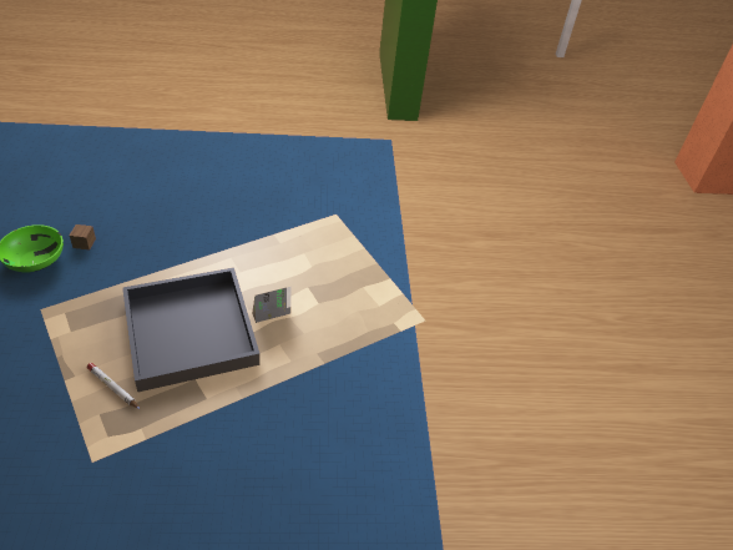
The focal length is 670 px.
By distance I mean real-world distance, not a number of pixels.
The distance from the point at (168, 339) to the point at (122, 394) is 9.6 cm.
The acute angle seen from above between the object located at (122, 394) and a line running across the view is 38 degrees.
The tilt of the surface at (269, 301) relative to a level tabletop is 90 degrees.
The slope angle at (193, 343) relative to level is 0 degrees.
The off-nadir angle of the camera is 45 degrees.
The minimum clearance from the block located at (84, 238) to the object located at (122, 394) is 21.2 cm.
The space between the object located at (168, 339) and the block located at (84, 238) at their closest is 11.7 cm.
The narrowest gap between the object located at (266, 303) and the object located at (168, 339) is 0.9 cm.
